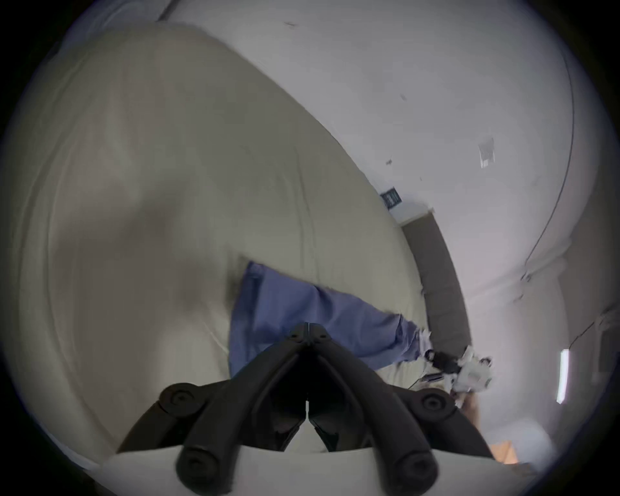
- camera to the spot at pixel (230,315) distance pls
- Somewhere near 6.4 in.
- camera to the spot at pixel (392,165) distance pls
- Somewhere near 41.6 in.
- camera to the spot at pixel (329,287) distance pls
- Somewhere near 12.2 in.
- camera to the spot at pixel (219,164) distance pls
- Somewhere near 8.5 in.
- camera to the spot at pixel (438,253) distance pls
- Somewhere near 43.9 in.
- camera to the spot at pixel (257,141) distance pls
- Somewhere near 11.9 in.
